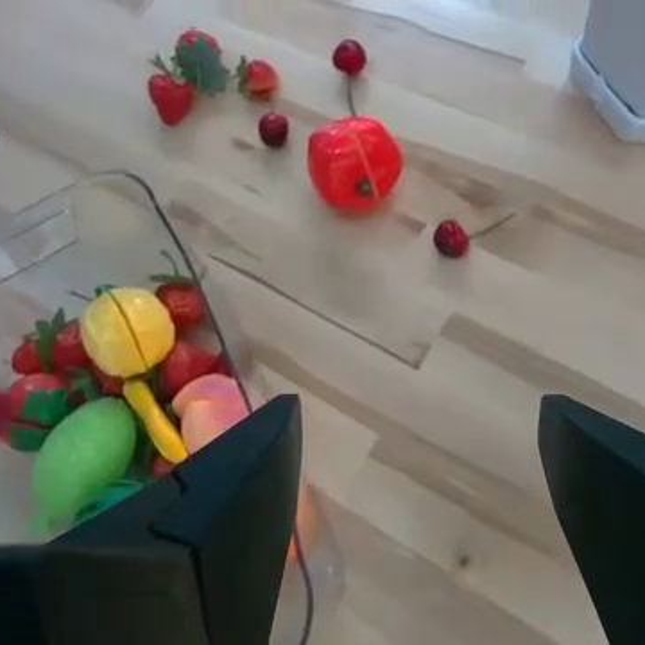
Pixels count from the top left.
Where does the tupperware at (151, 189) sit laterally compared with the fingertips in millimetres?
left: 180 millimeters
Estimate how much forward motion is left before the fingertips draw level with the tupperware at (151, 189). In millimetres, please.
about 336 millimeters
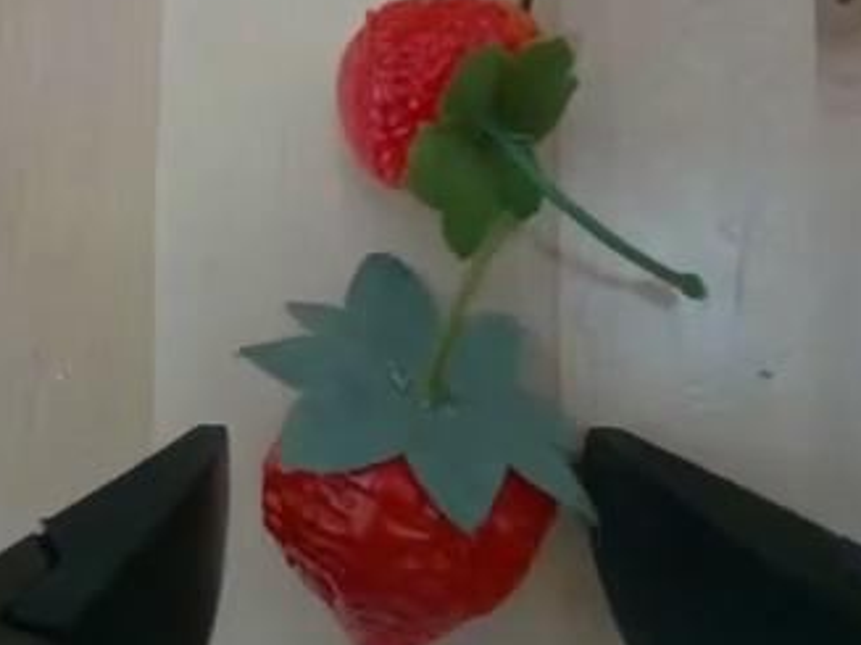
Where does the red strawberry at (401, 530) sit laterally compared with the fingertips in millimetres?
left: 3 millimeters
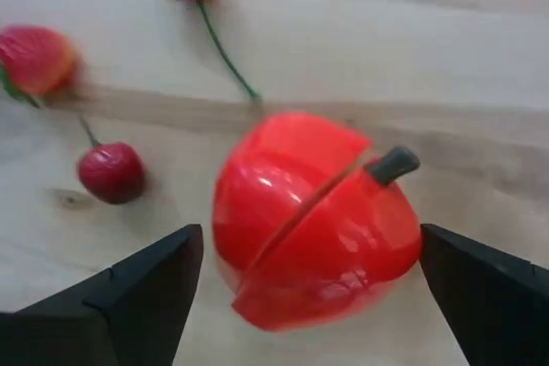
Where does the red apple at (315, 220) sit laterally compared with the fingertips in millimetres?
left: 4 millimeters
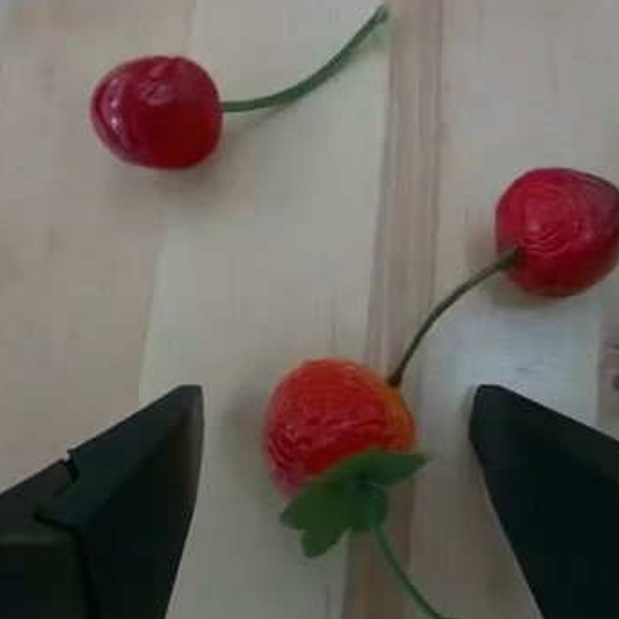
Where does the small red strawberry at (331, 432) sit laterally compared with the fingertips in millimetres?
left: 3 millimeters
